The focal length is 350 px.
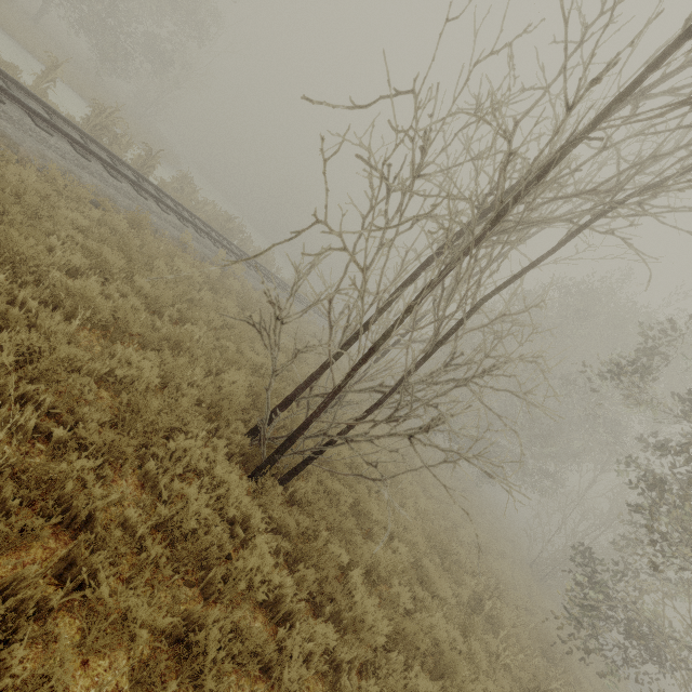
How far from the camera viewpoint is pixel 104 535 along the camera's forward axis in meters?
3.07

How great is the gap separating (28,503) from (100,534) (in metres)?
0.64

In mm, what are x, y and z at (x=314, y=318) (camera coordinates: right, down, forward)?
(-2395, -2071, 25984)

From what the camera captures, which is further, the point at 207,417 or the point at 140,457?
the point at 207,417

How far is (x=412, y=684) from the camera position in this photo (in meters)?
4.71

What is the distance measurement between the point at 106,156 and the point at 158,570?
1331cm

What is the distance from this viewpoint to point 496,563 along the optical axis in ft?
43.7

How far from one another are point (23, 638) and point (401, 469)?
11.5 metres

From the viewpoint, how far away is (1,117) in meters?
7.32

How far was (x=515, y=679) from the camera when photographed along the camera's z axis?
7.68 metres

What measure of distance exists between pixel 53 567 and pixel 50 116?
12.1m

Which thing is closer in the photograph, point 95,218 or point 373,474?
point 95,218

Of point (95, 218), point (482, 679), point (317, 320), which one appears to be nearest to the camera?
point (482, 679)

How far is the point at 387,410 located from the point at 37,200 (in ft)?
61.1

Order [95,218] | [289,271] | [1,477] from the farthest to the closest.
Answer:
[289,271], [95,218], [1,477]

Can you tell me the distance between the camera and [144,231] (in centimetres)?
911

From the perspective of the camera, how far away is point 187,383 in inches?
235

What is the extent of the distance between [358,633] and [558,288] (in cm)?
2203

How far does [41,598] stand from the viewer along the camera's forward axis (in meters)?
2.43

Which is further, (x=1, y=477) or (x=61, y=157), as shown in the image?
(x=61, y=157)

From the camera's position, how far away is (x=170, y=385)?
555 cm

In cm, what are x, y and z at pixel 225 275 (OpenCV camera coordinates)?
(-486, -285, 1394)
